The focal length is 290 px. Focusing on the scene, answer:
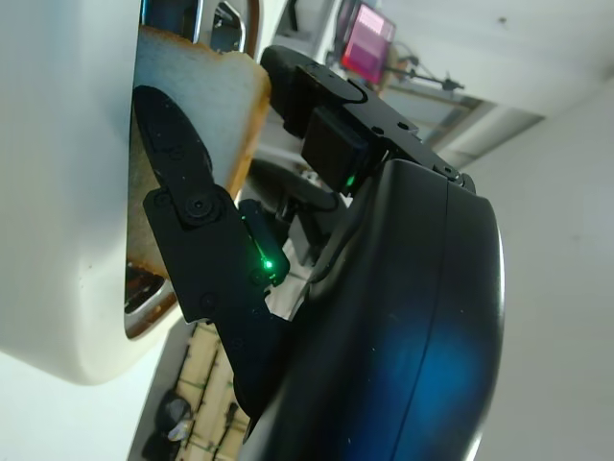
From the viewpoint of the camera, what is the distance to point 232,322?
0.07 m

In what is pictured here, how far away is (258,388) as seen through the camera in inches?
2.50
